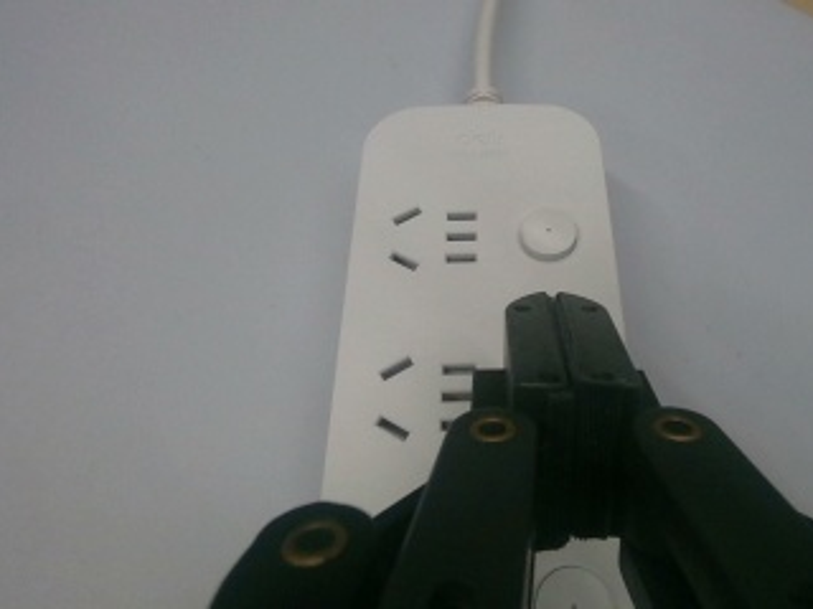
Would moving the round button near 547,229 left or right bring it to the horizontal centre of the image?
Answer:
left
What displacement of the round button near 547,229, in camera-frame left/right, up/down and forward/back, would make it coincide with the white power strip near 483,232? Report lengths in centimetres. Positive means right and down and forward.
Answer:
-1.6, +0.0, +0.1
